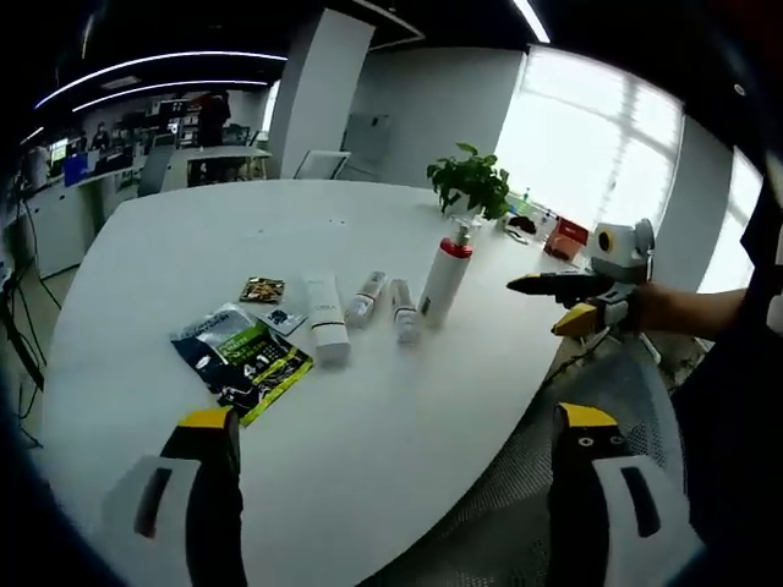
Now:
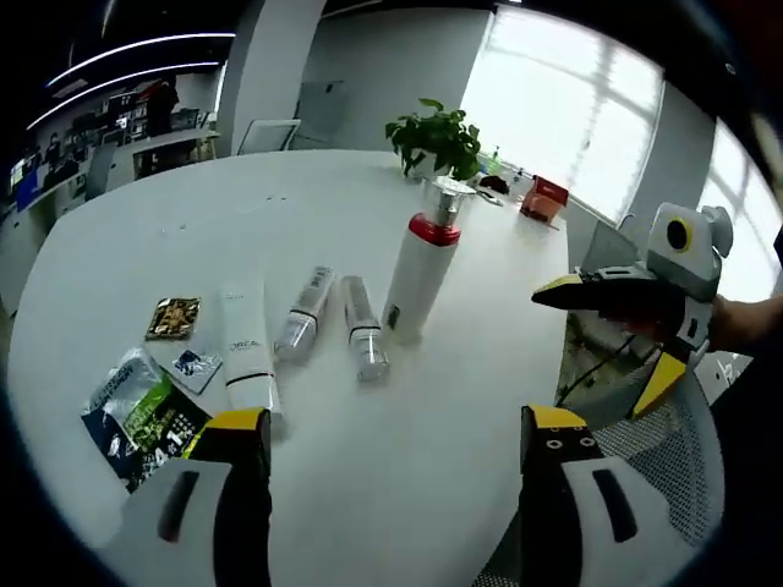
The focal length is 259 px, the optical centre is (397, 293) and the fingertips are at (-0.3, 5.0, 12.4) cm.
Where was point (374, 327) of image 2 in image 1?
[412, 310]
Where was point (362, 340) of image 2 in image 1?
[404, 316]
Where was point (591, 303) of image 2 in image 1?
[548, 290]
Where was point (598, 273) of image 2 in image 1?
[554, 272]
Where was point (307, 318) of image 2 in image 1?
[368, 299]
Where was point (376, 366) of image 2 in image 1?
[412, 333]
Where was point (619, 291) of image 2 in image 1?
[567, 282]
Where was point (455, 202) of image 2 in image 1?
[469, 231]
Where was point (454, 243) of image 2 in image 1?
[469, 257]
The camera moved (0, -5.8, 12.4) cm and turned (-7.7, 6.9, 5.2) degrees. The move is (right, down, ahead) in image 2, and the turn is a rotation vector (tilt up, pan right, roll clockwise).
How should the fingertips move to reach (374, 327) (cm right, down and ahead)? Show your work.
Match in image 1: (412, 310)
Lens distortion: small
Corrected for the turn = (412, 310) rotated by (7.7, -6.9, -5.2) degrees = (381, 275)
Disparity in y = 275 - 327 = -52 px
Pixels from centre = 275 - 293 = -18 px
Depth = (focal length * move down - pixels from centre * move ahead) / disparity = (259 * (-5.8) - (-18) * 12.4) / (-52) = (-1502.2 - (-223.2)) / (-52) = -1279 / (-52) = 24.6 cm
Right of the camera = (x - centre x) * depth / focal length = (374 - 397) * 24.6 / 259 = -2.2 cm
Down from the camera = (y - centre y) * depth / focal length = (327 - 293) * 24.6 / 259 = 3.2 cm
Offset = (right, down, depth) - fingertips = (-2.2, 3.2, 24.6) - (-0.3, 5.0, 12.4) = (-1.9, -1.8, 12.2) cm
Between the fingers? no
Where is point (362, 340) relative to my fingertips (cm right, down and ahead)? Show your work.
Match in image 1: (404, 316)
Lens distortion: small
Corrected for the turn = (404, 316) rotated by (7.7, -6.9, -5.2) degrees = (373, 282)
Disparity in y = 282 - 340 = -58 px
Pixels from centre = 282 - 293 = -11 px
Depth = (focal length * move down - pixels from centre * move ahead) / disparity = (259 * (-5.8) - (-11) * 12.4) / (-58) = (-1502.2 - (-136.4)) / (-58) = -1365.8 / (-58) = 23.5 cm
Right of the camera: about -3.2 cm
Down from the camera: about 4.4 cm
Offset = (right, down, depth) - fingertips = (-3.2, 4.4, 23.5) - (-0.3, 5.0, 12.4) = (-2.9, -0.6, 11.1) cm
Between the fingers? no
